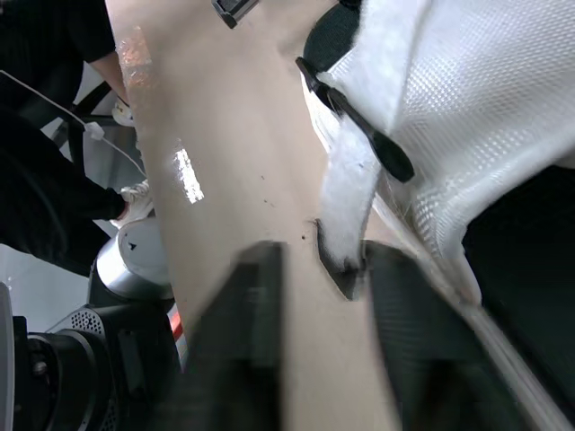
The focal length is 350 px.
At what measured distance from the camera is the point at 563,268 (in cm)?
10.1

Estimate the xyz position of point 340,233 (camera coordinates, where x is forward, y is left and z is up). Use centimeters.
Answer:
(8.3, -1.3, -0.3)

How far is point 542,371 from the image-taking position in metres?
0.10

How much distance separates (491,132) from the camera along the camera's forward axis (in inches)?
3.32

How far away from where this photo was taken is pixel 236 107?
0.616 feet

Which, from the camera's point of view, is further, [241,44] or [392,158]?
[241,44]

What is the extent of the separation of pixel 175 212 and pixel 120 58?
15.1cm

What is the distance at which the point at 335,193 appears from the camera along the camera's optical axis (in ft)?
0.27

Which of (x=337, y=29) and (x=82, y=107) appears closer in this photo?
(x=337, y=29)

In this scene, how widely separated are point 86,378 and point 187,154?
187 mm

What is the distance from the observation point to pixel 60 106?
888mm

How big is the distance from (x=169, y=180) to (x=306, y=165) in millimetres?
77

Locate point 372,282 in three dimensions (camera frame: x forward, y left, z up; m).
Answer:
(0.075, -0.018, -0.013)

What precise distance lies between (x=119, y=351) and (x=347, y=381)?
235mm

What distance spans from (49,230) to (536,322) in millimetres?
928

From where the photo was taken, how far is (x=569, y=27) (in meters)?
0.09

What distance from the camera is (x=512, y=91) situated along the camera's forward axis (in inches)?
3.37

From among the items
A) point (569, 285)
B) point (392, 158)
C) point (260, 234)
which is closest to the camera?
point (392, 158)

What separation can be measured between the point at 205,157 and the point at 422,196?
0.410 ft

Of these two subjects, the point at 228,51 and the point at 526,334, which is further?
the point at 228,51

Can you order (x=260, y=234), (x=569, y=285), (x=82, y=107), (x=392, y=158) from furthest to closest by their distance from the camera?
(x=82, y=107) → (x=260, y=234) → (x=569, y=285) → (x=392, y=158)

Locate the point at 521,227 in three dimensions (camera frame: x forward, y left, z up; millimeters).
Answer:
(103, -70, -2)

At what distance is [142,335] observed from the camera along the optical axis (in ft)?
0.99
